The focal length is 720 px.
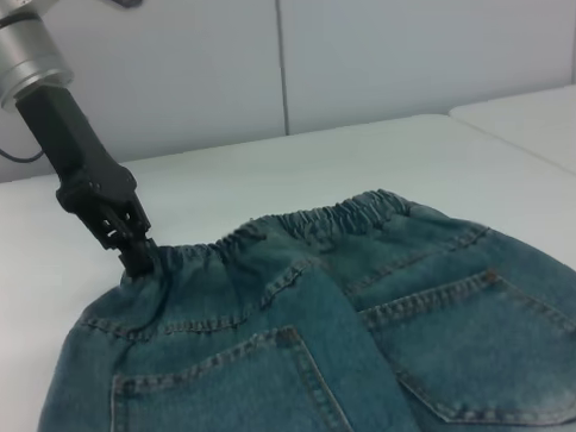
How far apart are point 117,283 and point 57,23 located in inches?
12.88

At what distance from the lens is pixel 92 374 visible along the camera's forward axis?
1.359 feet

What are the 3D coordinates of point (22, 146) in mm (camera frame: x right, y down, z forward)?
(-290, -75, 780)

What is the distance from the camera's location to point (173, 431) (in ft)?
1.226

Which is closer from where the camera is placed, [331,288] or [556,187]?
[331,288]

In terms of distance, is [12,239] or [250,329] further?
[12,239]

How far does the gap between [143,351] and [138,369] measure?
0.017 m

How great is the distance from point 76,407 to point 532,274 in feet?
0.980

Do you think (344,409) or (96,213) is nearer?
(344,409)

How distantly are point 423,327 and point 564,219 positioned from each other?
0.206m

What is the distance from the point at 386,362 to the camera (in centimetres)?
39.6

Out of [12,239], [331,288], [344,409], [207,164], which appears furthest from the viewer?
[207,164]

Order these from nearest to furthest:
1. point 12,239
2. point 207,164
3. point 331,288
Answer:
point 331,288 < point 12,239 < point 207,164

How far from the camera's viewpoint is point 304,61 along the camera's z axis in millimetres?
807

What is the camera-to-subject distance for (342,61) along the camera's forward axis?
81.8cm

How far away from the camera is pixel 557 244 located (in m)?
0.543

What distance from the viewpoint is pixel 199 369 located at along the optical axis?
419mm

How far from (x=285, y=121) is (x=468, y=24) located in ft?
0.783

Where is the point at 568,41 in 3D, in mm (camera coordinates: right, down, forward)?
(336, -211, 881)

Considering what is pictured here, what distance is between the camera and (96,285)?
0.538 meters

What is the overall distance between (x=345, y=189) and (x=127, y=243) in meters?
0.243

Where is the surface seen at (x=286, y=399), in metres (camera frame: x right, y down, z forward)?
(-0.001, 0.097, 0.386)

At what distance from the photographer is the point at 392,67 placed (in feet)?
2.748
